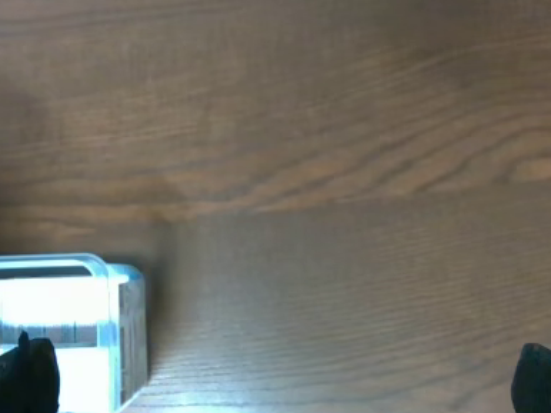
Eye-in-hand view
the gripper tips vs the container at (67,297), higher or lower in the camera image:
lower
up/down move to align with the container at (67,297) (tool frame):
15.1 cm down
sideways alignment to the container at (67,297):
17.9 cm to the left
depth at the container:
37.8 cm
